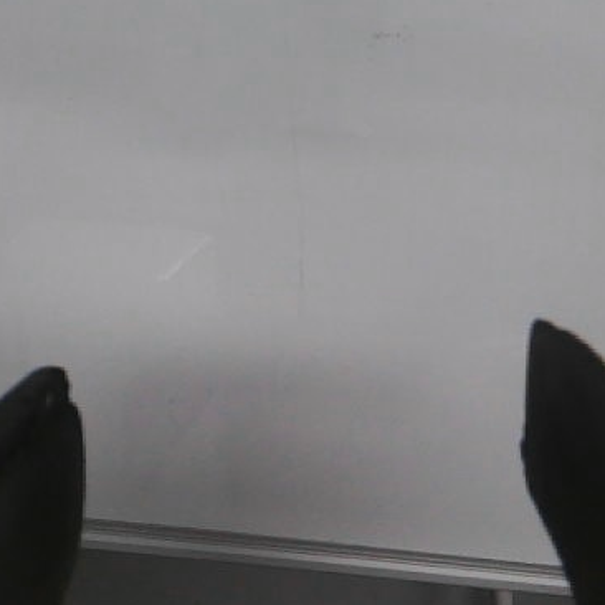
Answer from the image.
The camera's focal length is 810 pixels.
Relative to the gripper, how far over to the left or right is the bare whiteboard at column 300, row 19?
Left 2 millimetres

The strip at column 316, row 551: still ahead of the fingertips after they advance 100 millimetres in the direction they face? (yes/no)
Yes

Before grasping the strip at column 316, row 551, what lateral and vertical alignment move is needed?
Right 7 millimetres; down 222 millimetres

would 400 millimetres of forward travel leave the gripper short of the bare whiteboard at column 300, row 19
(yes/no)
No

